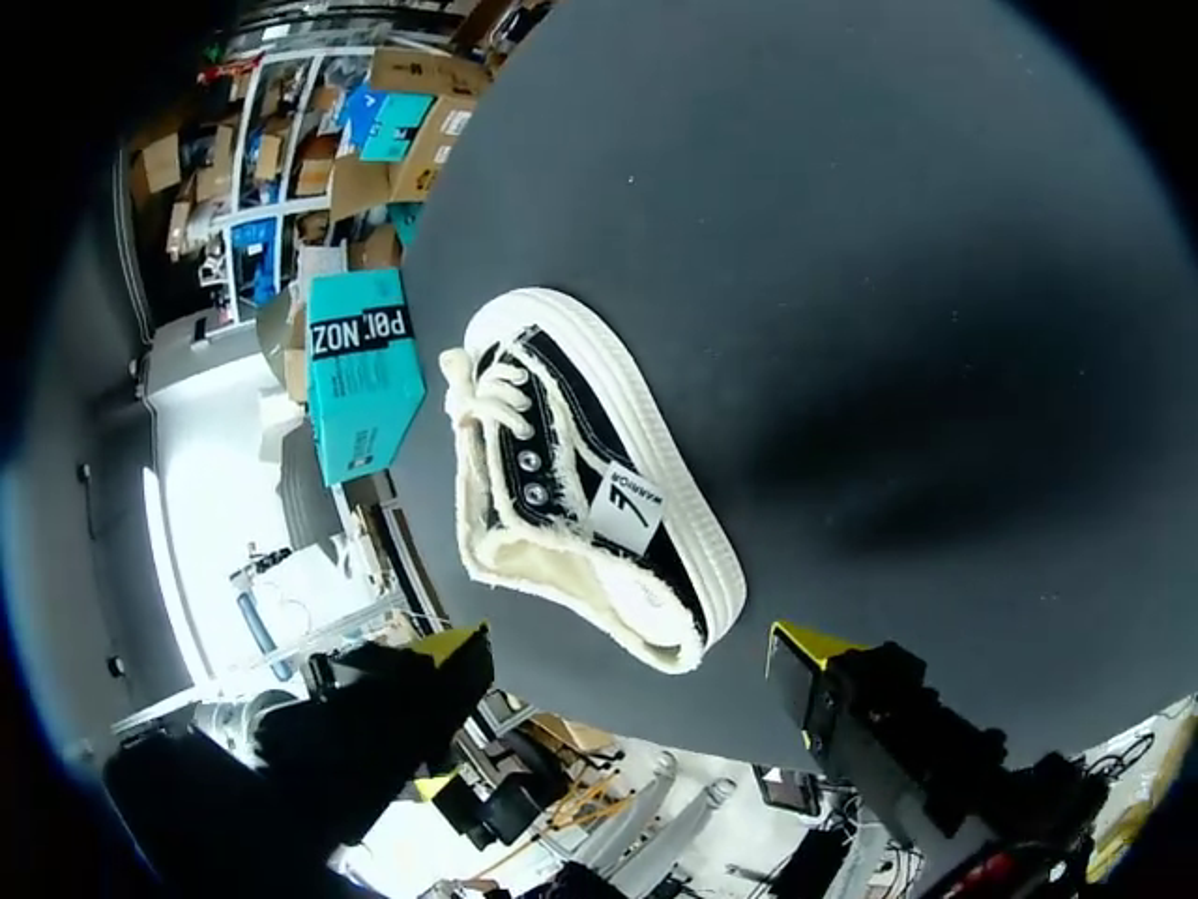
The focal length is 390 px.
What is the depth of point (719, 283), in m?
0.171
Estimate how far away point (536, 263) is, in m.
0.254
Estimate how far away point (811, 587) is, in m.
0.182
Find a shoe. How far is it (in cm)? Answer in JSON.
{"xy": [583, 486], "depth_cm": 18.9}
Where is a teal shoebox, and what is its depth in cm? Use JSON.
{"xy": [365, 368], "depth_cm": 40.0}
